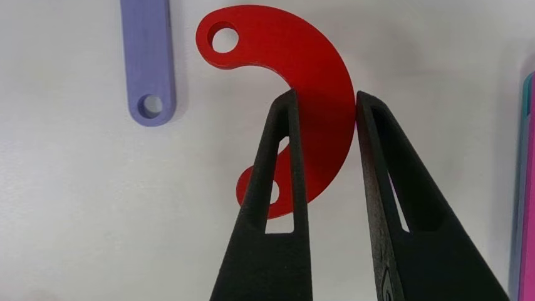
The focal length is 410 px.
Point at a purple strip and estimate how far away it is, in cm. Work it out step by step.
Location: (143, 17)
Edge pixels: (121, 19), (170, 16)
Size in the image = sqrt((170 - 121)^2 + (19 - 16)^2) = 49 px
Physical size ≈ 2.0 cm
Distance from the camera = focal length * physical size / size in the image = 410 * 2.0 / 49 = 16.7 cm
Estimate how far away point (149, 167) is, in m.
0.173
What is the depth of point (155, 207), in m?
0.173
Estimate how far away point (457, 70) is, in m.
0.174
